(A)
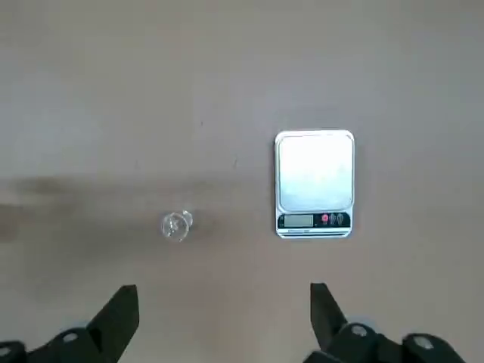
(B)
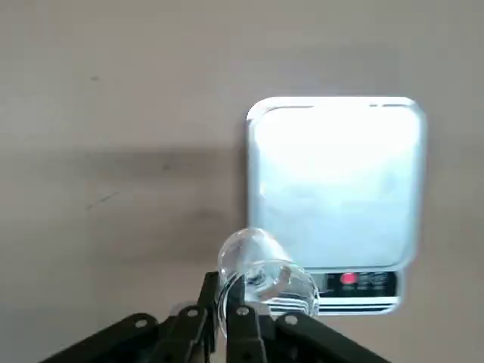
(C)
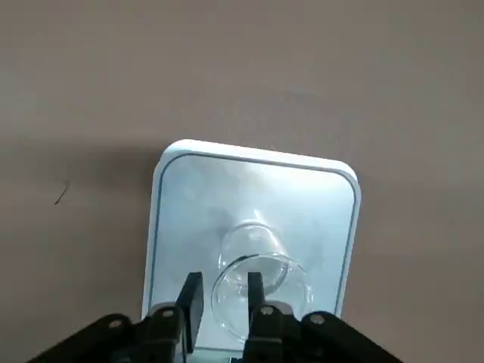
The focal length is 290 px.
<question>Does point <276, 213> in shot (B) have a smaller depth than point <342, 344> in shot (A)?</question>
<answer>no</answer>
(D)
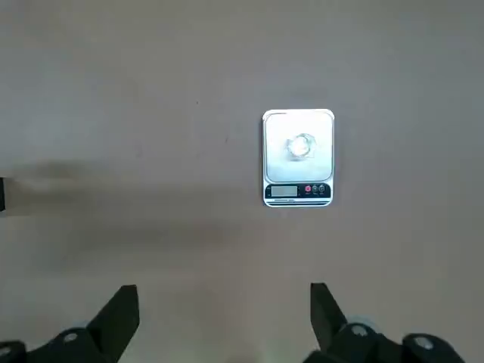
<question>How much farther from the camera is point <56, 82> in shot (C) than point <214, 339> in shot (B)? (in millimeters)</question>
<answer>91</answer>
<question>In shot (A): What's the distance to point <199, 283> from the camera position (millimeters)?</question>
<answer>598</answer>
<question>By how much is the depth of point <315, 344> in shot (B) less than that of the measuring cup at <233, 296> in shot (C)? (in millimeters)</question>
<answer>108</answer>
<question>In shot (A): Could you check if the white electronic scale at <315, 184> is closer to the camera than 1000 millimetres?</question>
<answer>yes</answer>
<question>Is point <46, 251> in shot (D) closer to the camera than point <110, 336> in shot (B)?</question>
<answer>no</answer>
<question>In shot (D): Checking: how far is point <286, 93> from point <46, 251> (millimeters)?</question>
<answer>648</answer>
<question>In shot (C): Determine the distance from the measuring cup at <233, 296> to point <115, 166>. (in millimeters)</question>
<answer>130</answer>
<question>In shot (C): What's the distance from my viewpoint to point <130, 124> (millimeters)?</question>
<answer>219</answer>
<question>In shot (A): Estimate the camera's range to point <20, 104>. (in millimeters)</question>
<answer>557</answer>
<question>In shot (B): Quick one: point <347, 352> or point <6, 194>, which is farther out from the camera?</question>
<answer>point <6, 194></answer>
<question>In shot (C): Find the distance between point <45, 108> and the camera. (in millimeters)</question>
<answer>214</answer>
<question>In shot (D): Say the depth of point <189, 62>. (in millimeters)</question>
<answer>609</answer>
